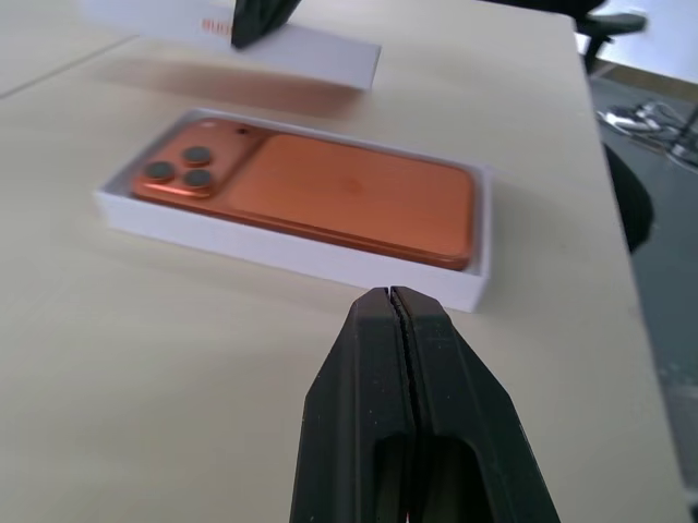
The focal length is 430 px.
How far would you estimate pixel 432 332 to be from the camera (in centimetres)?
7.1

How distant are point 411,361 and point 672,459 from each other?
139 millimetres

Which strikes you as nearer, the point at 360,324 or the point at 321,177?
the point at 360,324

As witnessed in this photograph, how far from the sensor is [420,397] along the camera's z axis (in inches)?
2.41

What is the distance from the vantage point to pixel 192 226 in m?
0.186

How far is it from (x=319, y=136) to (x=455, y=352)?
0.181m

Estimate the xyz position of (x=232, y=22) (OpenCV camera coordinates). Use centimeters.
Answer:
(-6.6, -13.6, 23.9)

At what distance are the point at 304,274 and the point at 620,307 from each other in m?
0.144

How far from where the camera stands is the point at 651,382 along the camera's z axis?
0.168 m

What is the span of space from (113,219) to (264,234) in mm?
78

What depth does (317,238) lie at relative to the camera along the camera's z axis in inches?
6.86

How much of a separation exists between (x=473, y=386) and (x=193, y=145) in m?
0.187

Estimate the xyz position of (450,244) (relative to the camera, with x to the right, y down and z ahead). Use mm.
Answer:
(41, -8, 176)

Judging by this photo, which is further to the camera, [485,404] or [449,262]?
[449,262]

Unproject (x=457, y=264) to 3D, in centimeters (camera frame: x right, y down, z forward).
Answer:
(4.3, 0.0, 17.2)

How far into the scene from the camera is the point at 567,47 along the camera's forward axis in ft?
1.449

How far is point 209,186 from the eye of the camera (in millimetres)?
186

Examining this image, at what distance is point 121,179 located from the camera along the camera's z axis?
19.5 cm

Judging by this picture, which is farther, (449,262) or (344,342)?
(449,262)

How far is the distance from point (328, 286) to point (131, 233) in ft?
0.322

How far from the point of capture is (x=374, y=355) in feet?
0.219
